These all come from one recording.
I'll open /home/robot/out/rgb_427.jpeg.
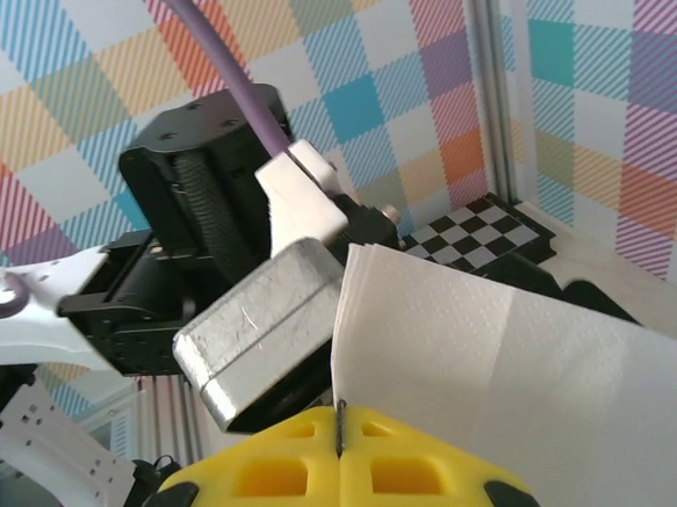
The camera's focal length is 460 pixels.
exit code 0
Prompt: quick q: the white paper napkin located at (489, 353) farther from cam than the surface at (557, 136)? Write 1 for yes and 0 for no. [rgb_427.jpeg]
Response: 0

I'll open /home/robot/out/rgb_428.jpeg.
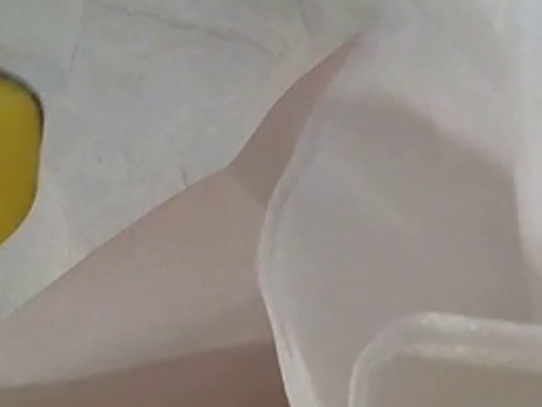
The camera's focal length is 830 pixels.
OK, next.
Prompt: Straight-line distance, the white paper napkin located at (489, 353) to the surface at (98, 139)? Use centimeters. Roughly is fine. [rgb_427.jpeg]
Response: about 65cm

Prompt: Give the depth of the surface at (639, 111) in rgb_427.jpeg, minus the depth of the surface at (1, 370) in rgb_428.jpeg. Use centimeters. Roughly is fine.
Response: 43cm

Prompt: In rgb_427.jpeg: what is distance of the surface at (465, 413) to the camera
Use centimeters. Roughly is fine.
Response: about 12cm

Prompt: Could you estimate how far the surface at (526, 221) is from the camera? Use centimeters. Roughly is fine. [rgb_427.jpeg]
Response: about 79cm

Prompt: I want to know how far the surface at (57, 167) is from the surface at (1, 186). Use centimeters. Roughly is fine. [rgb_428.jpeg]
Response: about 40cm

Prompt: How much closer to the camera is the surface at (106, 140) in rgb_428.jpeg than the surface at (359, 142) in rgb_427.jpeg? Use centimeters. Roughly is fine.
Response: 30cm

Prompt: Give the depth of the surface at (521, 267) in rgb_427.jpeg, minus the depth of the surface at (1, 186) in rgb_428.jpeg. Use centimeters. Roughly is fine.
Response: 7cm

